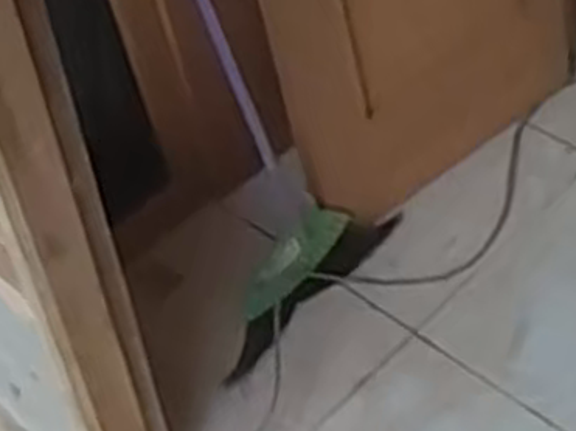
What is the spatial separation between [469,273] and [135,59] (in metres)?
0.620

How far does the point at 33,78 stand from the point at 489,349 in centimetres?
88.8

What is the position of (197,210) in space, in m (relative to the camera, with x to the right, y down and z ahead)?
(-0.143, -0.009, 1.810)

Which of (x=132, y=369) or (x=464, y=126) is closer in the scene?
(x=132, y=369)

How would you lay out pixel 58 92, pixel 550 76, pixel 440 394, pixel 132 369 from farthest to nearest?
pixel 550 76
pixel 440 394
pixel 132 369
pixel 58 92

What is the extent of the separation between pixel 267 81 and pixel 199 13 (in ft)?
0.505

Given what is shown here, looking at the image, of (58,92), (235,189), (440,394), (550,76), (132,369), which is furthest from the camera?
(550,76)

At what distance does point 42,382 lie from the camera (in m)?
1.559

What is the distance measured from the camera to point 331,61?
67.62 inches

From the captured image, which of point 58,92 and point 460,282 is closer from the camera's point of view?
point 58,92

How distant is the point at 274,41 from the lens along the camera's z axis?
5.640ft

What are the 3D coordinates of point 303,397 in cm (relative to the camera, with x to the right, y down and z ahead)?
(2.3, 26.2, 164.0)

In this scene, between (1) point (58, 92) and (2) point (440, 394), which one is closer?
(1) point (58, 92)

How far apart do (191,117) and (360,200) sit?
0.306 m

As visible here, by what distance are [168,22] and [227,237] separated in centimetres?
35.7

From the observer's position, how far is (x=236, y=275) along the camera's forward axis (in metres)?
1.821

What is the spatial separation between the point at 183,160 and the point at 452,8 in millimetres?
497

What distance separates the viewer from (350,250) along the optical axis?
1.808 metres

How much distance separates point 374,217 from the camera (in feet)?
6.050

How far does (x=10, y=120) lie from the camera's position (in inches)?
42.04

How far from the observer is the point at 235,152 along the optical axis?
1.790 metres

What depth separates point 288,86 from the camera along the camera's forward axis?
1.760 metres

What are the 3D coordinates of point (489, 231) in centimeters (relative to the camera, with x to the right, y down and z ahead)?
(33.0, 2.7, 184.1)
